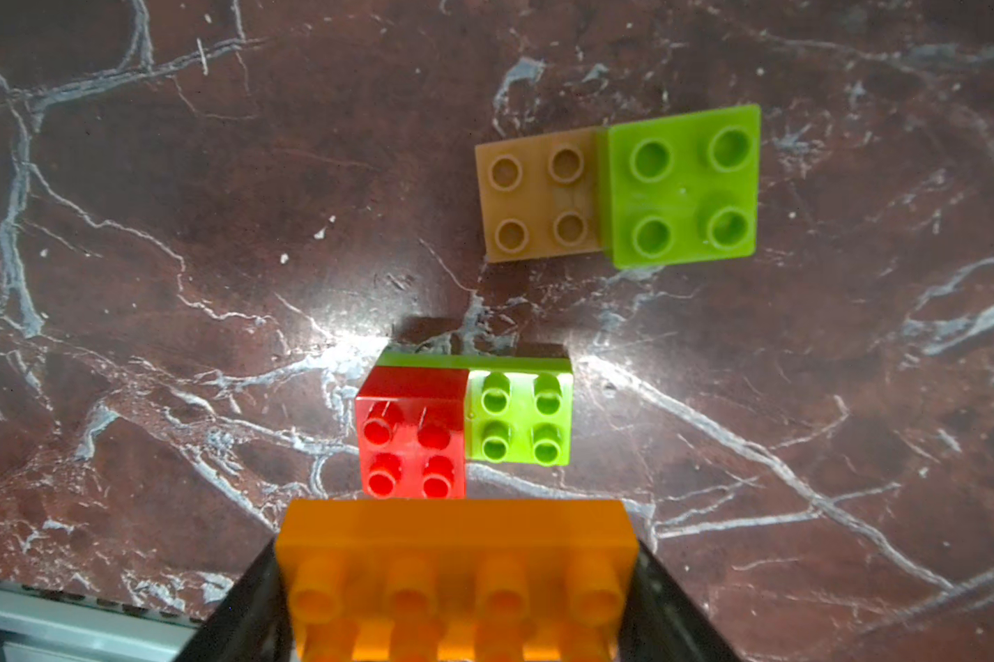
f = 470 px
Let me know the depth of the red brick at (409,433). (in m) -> ~0.138 m
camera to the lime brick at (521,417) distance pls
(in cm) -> ~15.0 cm
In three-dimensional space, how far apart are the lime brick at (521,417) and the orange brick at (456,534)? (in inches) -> ~2.7 in
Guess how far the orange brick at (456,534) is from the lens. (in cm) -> ~8.4 cm
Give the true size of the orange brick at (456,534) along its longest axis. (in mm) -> ~58 mm
